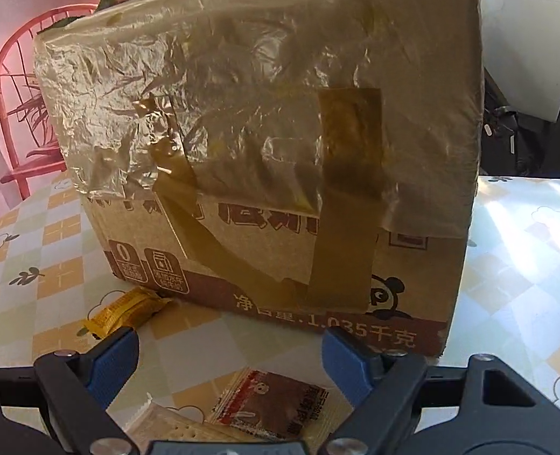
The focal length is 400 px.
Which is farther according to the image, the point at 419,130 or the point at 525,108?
the point at 525,108

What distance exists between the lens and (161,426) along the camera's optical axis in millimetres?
207

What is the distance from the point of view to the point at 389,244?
0.20 meters

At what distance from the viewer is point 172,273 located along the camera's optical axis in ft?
0.99

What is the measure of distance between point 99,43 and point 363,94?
151mm

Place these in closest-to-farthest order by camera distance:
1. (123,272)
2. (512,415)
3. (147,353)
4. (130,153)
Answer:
(512,415) < (130,153) < (147,353) < (123,272)

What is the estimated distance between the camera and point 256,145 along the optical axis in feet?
0.66

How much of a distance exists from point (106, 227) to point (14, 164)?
73.0cm

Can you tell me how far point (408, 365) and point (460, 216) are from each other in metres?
0.11

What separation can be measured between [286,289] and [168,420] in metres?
0.11

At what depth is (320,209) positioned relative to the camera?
0.669 feet

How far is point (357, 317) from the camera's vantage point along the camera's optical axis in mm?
242

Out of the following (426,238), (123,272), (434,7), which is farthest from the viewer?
(123,272)

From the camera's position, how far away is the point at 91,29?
0.626 feet

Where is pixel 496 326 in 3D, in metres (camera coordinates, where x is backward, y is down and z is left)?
(-0.249, 0.067, -0.155)

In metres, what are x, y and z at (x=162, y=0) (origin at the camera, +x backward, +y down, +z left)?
(-0.165, -0.110, 0.053)

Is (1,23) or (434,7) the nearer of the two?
(434,7)

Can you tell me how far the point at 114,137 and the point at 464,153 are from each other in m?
0.20

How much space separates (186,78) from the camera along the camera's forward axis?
0.633ft

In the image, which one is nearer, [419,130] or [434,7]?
[434,7]

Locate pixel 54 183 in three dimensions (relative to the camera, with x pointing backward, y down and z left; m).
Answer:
(-0.602, -0.077, 0.379)

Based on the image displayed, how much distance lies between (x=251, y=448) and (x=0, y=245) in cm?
54.5

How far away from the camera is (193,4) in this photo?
15.8 cm
